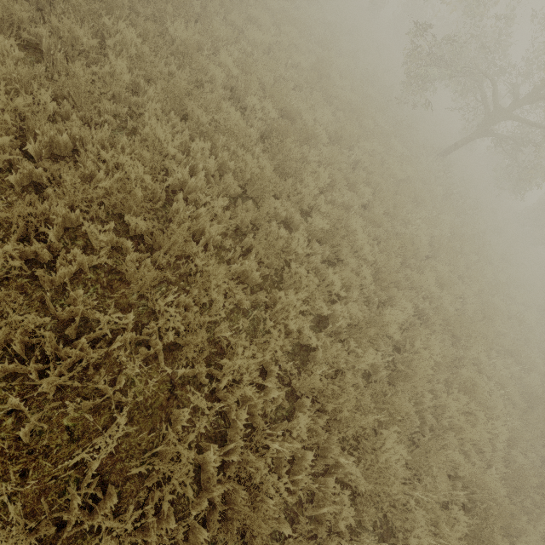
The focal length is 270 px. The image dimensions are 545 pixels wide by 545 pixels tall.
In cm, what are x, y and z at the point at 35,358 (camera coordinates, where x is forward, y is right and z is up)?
(258, -225, -82)

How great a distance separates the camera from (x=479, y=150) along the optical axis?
28250 millimetres

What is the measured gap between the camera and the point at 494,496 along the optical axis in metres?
4.82

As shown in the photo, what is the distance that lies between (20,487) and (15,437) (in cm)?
38

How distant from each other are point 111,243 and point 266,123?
481 centimetres

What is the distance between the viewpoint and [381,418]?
4.03m

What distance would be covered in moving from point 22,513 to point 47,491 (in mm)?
181

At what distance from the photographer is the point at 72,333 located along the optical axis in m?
2.71

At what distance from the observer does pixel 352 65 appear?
40.4 feet

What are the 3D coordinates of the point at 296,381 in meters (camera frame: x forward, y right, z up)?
(3.91, 0.35, -1.57)

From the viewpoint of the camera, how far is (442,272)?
7867 mm

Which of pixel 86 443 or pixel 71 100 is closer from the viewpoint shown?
pixel 86 443

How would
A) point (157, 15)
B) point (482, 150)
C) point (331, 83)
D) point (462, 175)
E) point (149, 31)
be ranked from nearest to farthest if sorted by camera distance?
point (149, 31) < point (157, 15) < point (331, 83) < point (462, 175) < point (482, 150)

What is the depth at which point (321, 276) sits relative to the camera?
17.4 feet

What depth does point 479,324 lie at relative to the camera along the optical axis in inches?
293

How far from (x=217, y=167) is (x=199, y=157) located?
14.8 inches

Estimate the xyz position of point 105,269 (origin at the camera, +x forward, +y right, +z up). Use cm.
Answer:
(329, -202, 4)

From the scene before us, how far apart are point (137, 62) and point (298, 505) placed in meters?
7.31

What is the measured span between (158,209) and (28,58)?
2.82 m

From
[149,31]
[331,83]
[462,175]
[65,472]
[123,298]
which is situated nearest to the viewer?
[65,472]

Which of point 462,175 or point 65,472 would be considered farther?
point 462,175

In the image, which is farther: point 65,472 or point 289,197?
point 289,197

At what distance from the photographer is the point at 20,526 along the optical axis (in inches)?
80.7
